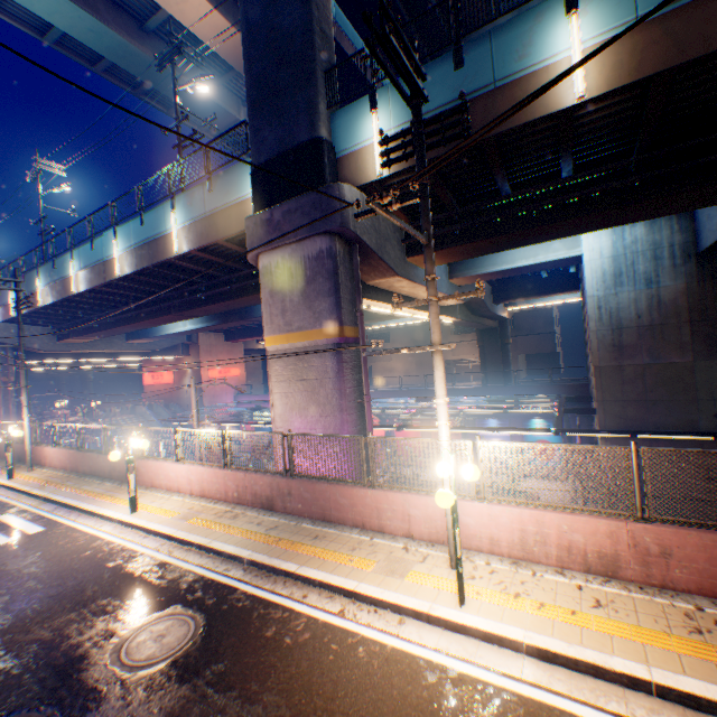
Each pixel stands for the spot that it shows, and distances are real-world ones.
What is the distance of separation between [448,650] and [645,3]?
12.4m

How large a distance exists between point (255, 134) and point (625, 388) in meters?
17.2

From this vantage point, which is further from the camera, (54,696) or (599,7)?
(599,7)

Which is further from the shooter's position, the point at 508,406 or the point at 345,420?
the point at 508,406

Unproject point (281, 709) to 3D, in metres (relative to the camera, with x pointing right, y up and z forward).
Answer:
(-0.95, -4.33, 4.42)

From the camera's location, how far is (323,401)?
11.0 metres

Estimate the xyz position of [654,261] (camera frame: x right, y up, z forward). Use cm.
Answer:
(1175, 384, 1422)

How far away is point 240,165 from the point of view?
13.5 m

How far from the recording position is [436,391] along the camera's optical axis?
22.1 ft

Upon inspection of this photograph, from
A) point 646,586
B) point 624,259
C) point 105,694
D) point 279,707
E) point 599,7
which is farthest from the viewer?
point 624,259

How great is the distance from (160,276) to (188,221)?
17.9ft

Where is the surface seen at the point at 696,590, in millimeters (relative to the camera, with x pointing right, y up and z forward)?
(5131, -3531, 5445)

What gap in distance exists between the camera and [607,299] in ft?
49.4

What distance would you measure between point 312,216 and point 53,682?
1100 centimetres

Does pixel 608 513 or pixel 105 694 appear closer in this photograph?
pixel 105 694

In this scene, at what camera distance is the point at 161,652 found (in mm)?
5504

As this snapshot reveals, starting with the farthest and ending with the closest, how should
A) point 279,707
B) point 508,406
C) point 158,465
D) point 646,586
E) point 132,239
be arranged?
point 508,406
point 132,239
point 158,465
point 646,586
point 279,707

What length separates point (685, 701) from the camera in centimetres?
404

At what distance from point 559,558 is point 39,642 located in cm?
894

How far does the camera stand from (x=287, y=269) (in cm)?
1154

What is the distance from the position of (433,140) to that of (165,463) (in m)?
13.4

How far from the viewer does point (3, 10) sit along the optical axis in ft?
64.8

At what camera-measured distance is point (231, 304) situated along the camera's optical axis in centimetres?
2019
